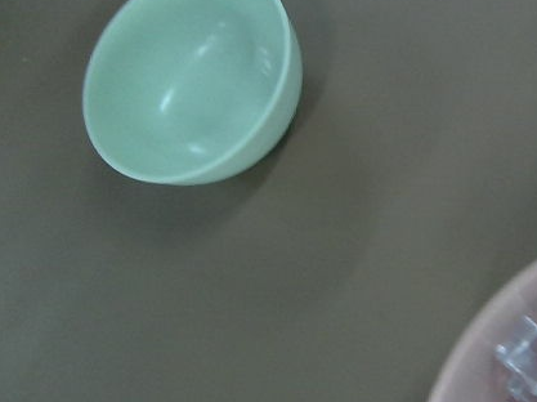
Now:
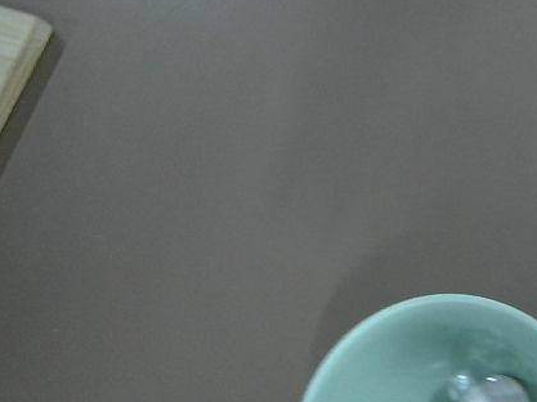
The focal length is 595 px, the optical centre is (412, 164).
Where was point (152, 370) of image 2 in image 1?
[65, 37]
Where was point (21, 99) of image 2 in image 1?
out of view
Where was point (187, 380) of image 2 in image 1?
[83, 46]
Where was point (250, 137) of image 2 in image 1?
out of view
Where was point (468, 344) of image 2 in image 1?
[243, 22]
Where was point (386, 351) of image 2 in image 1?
[187, 14]
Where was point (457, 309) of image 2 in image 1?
out of view
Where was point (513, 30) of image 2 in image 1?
out of view
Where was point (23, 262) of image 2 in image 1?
out of view
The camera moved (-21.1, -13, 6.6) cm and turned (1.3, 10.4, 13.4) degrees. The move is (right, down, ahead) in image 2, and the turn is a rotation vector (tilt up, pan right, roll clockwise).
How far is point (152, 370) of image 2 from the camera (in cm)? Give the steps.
Same point in image 1: (65, 37)
Lens distortion: small
Corrected for the turn = (65, 37) rotated by (-1.3, -10.4, -13.4) degrees = (-119, 143)
Parallax in x = -119 − 152 = -271 px
Pixels from centre = -119 − 412 = -531 px
Depth = (focal length × move right − pixels from centre × move ahead) / parallax = (595 × (-21.1) − (-531) × 6.6) / (-271) = (-12554.5 − (-3504.6)) / (-271) = -9049.9 / (-271) = 33.4 cm
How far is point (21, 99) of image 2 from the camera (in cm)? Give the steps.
Same point in image 1: out of view, so can't triangulate
Depth ≈ 40.2 cm
